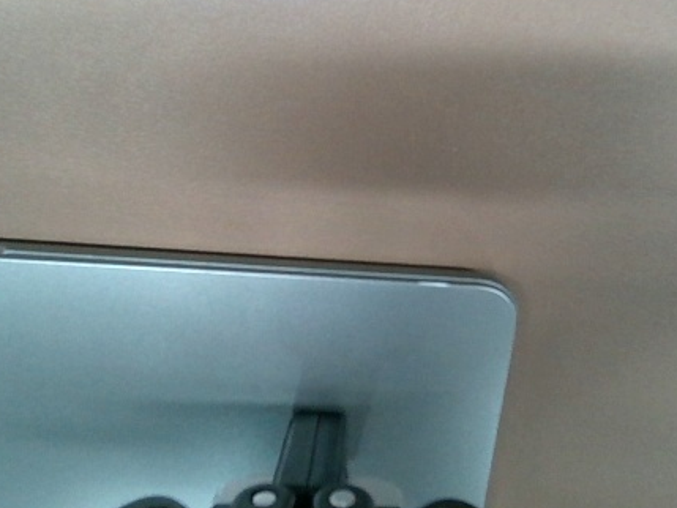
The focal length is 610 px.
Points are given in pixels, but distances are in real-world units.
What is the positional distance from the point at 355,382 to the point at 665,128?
0.319ft

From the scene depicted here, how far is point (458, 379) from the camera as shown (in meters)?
0.157

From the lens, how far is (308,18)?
132 millimetres

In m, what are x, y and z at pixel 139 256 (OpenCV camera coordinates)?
(-0.049, 0.000, 0.153)

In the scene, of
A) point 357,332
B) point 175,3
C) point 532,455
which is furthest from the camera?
point 532,455

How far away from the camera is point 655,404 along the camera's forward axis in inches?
6.58

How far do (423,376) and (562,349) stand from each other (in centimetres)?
3.9

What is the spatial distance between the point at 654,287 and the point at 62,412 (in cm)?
15.8

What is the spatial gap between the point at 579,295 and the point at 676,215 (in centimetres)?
3.0

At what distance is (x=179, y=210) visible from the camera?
0.494 ft

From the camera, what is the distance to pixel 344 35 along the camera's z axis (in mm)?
133

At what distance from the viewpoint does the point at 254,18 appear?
0.133 metres

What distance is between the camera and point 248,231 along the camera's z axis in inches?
5.98

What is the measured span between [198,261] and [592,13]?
0.107 meters

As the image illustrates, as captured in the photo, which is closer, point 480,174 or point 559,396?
point 480,174

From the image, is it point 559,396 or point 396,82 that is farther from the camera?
point 559,396

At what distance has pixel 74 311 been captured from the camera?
0.154 meters

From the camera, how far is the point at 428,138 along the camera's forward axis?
0.141 meters

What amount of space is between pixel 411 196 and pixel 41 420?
11.5 cm

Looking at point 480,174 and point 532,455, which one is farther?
point 532,455

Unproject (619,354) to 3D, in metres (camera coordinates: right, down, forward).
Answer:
(0.075, 0.027, 0.161)

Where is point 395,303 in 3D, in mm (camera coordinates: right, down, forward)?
(14, 12, 150)

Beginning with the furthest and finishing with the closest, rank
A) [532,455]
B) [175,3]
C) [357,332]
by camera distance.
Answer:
[532,455] → [357,332] → [175,3]
